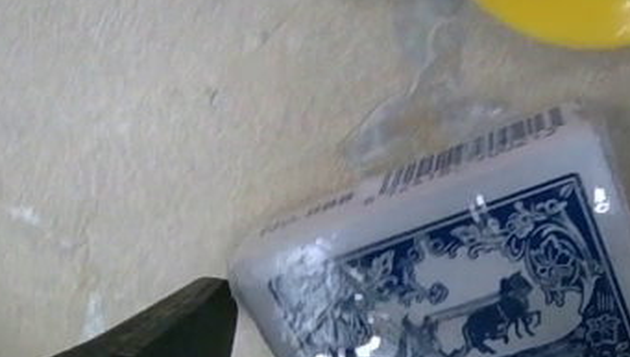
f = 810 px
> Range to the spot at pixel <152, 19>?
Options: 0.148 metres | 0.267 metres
0.148 metres
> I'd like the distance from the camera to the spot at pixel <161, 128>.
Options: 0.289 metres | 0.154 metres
0.154 metres
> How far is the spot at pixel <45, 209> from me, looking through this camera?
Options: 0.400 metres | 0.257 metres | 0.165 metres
0.165 metres
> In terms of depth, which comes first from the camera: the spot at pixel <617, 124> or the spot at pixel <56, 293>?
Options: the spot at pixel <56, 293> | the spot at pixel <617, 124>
the spot at pixel <617, 124>
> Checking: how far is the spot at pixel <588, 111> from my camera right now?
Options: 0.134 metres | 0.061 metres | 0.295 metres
0.134 metres
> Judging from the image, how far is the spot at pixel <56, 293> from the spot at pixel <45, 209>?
0.018 metres.
